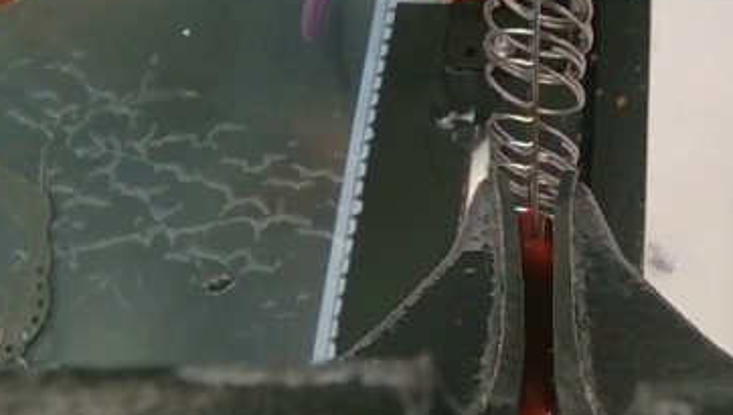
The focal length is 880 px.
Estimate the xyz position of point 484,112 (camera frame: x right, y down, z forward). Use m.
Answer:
(0.066, -0.053, 0.481)

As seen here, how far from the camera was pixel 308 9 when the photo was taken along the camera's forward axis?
541mm

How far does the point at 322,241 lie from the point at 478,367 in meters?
0.410

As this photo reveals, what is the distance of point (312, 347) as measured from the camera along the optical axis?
1.534 feet

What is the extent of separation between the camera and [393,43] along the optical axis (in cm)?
51.5

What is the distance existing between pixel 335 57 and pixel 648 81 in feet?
0.606

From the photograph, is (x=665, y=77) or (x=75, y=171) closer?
(x=665, y=77)

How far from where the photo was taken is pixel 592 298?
0.301 feet

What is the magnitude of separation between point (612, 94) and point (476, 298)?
1.344 ft

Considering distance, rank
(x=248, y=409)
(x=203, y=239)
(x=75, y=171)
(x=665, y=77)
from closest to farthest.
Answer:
(x=248, y=409) → (x=665, y=77) → (x=203, y=239) → (x=75, y=171)

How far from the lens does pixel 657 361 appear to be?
0.075 meters

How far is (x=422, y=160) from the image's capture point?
1.588ft

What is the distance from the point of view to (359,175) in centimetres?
49.3

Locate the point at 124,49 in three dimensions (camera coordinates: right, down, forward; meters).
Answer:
(-0.145, -0.098, 0.567)

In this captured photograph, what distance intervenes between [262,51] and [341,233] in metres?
0.130

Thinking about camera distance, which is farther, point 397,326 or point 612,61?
point 612,61

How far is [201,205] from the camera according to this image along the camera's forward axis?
0.513 metres

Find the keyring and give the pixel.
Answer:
(539, 51)
